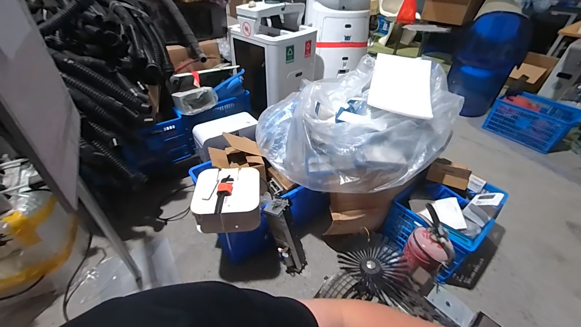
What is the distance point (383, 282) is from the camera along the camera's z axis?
82.3 centimetres

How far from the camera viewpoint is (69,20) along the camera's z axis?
1.077 meters

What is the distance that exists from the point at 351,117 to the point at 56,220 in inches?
49.19

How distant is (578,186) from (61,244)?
281.0cm

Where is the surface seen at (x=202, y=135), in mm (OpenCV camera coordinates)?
(-495, -157, 1454)

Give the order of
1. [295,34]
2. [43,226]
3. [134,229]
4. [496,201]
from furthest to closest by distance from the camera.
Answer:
[295,34] → [134,229] → [496,201] → [43,226]

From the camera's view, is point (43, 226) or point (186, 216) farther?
point (186, 216)

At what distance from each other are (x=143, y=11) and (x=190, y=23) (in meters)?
0.297

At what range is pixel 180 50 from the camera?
161.0cm

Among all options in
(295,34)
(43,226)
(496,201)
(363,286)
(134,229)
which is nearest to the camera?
(363,286)

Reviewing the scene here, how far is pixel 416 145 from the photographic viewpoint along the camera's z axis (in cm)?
103.7

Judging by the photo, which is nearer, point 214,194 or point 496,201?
point 214,194

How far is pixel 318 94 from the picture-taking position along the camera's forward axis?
40.24 inches

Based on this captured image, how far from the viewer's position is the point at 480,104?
225.7 cm

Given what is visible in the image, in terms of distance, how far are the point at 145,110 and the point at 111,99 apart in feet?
0.425

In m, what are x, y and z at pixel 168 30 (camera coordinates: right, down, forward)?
(-0.785, -0.861, 1.667)

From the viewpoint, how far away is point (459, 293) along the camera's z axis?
3.582ft

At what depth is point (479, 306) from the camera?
1.052 meters

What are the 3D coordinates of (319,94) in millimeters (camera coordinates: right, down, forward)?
(117, -274, 1029)

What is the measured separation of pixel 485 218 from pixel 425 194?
240mm

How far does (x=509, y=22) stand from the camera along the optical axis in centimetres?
203.9

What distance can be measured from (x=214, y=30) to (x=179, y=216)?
1.265m

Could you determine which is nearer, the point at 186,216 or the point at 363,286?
the point at 363,286
